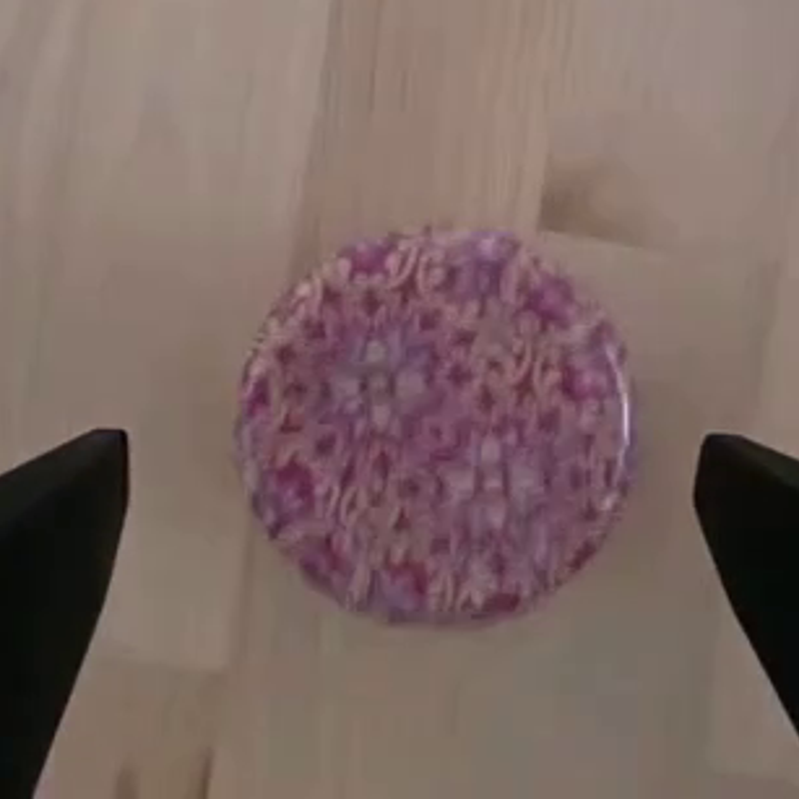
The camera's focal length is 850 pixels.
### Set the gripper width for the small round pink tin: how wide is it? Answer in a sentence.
The real width of the small round pink tin is roughly 57mm.

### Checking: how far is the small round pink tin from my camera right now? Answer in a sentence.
Along the camera's viewing axis, the small round pink tin is 123mm out.

